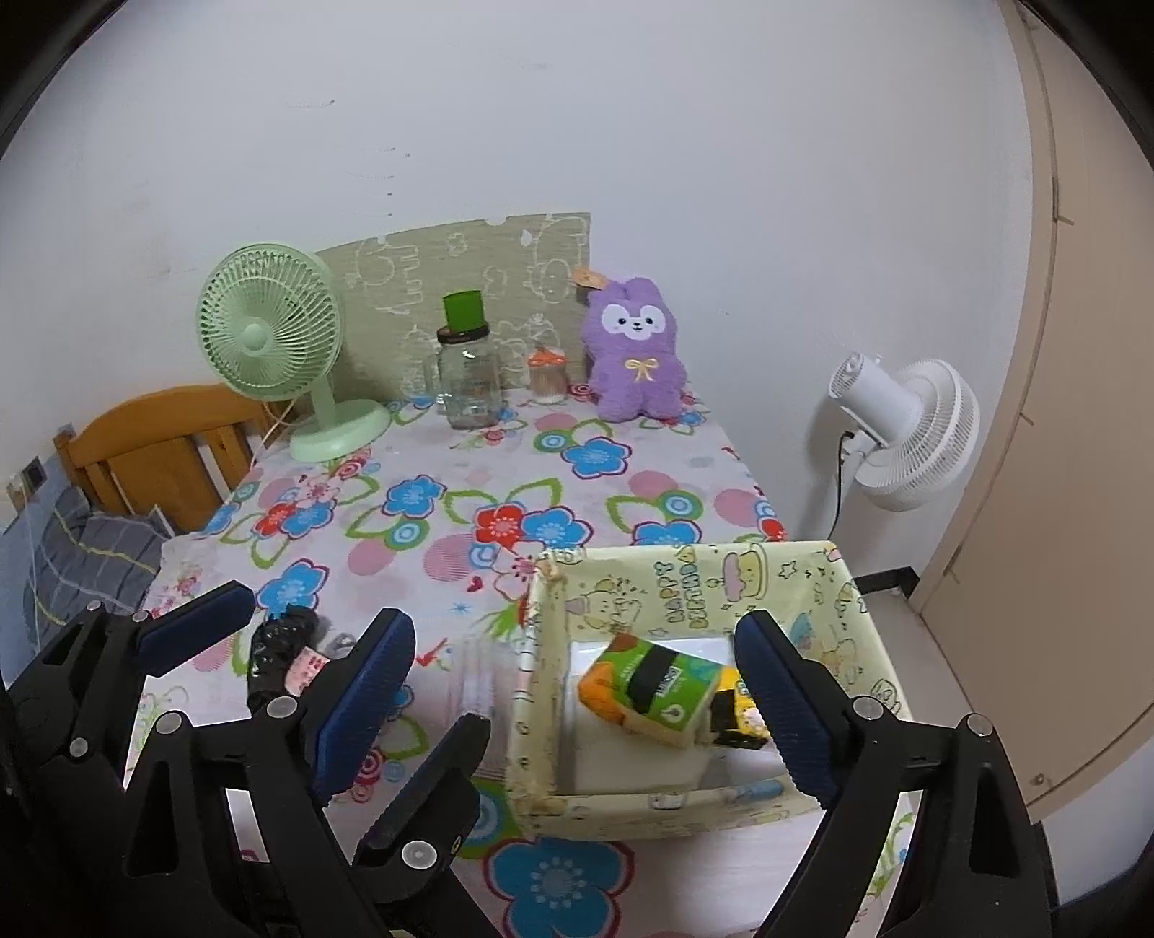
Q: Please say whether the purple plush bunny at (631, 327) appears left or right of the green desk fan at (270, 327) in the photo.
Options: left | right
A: right
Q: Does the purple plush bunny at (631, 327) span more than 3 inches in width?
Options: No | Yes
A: Yes
